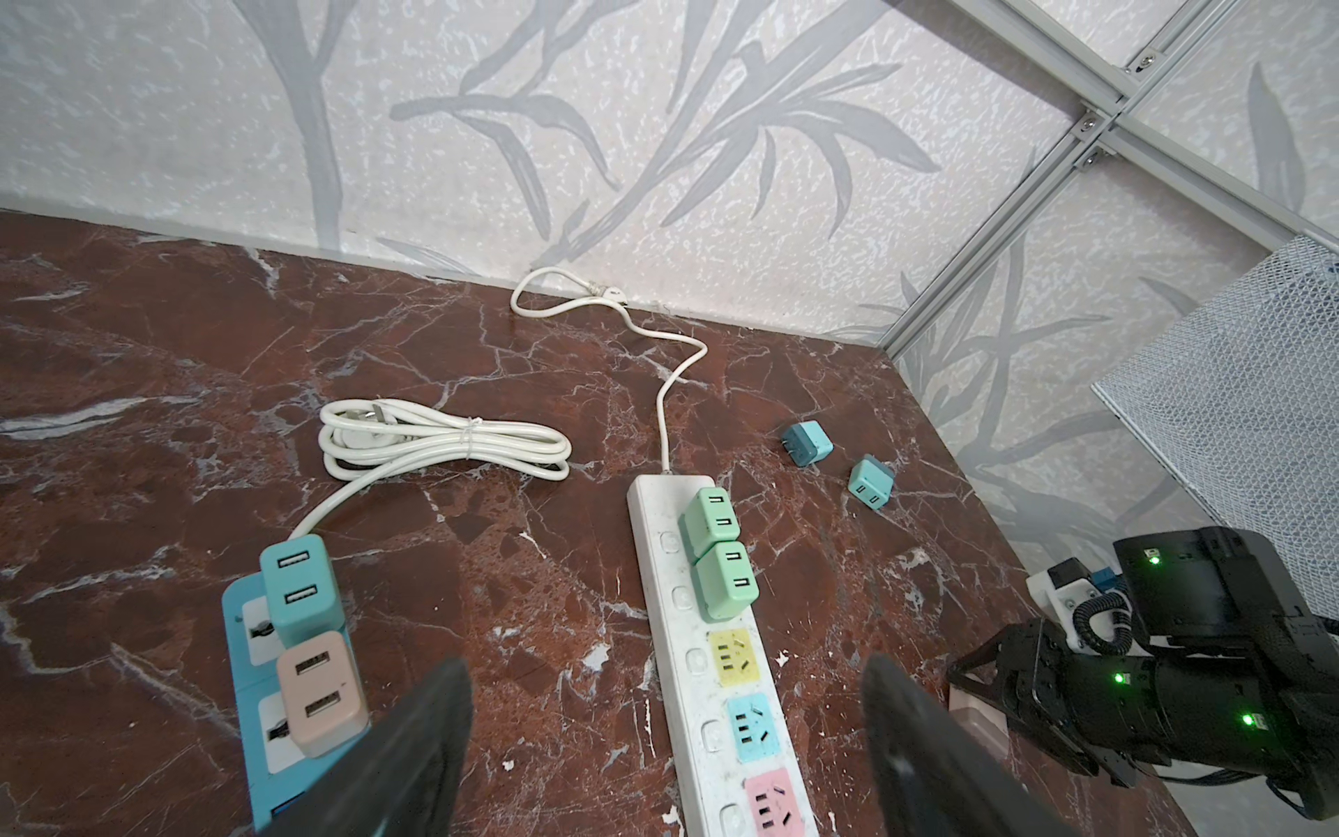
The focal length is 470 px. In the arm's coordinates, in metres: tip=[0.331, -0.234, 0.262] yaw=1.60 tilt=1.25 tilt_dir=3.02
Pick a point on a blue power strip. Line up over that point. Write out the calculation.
Blue power strip: pixel (276, 789)
Where the gripper would land: (484, 817)
Error right in the picture ≈ -0.100 m
Error up in the picture ≈ 0.006 m
Picture right, in the arm's axes = (cos(yaw), sin(yaw)) = (cos(1.60), sin(1.60)) = (-0.029, 1.000)
Picture up, in the arm's axes = (-sin(yaw), cos(yaw)) = (-1.000, -0.029)
Move = error right · picture right + error up · picture up = -0.100 · (-0.029, 1.000) + 0.006 · (-1.000, -0.029) = (-0.003, -0.100) m
Goal = tip + move = (0.331, -0.234) + (-0.003, -0.100) = (0.328, -0.334) m
Distance to move = √((-0.003)² + (-0.100)²) = 0.100 m
Already lined up (within 0.02 m)? 0.100 ≥ 0.02, so no
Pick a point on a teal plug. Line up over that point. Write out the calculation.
Teal plug: pixel (304, 605)
Where the gripper would land: (484, 817)
Error right in the picture ≈ -0.111 m
Error up in the picture ≈ 0.068 m
Picture right, in the arm's axes = (cos(yaw), sin(yaw)) = (cos(1.60), sin(1.60)) = (-0.029, 1.000)
Picture up, in the arm's axes = (-sin(yaw), cos(yaw)) = (-1.000, -0.029)
Move = error right · picture right + error up · picture up = -0.111 · (-0.029, 1.000) + 0.068 · (-1.000, -0.029) = (-0.065, -0.113) m
Goal = tip + move = (0.331, -0.234) + (-0.065, -0.113) = (0.266, -0.347) m
Distance to move = √((-0.065)² + (-0.113)²) = 0.130 m
Already lined up (within 0.02 m)? 0.130 ≥ 0.02, so no
